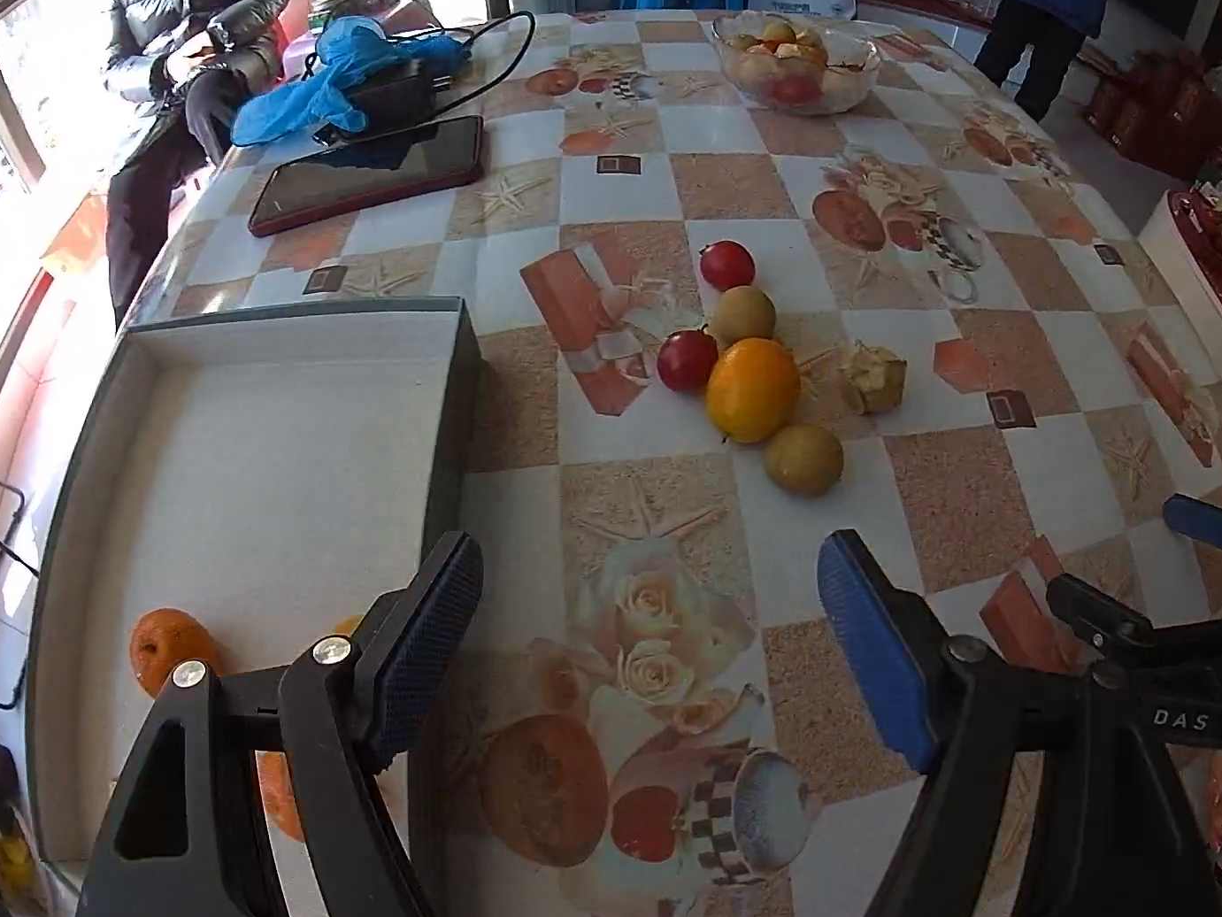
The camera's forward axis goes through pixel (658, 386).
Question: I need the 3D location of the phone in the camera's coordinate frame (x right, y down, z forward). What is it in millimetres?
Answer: (-129, -150, 293)

